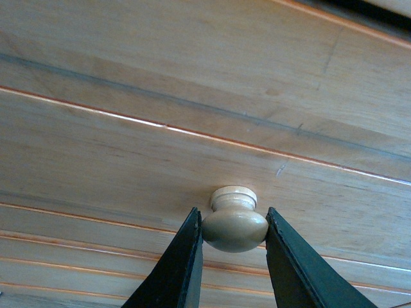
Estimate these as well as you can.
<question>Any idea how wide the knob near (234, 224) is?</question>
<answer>0.02 m</answer>
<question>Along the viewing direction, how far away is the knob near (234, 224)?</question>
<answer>0.09 m</answer>
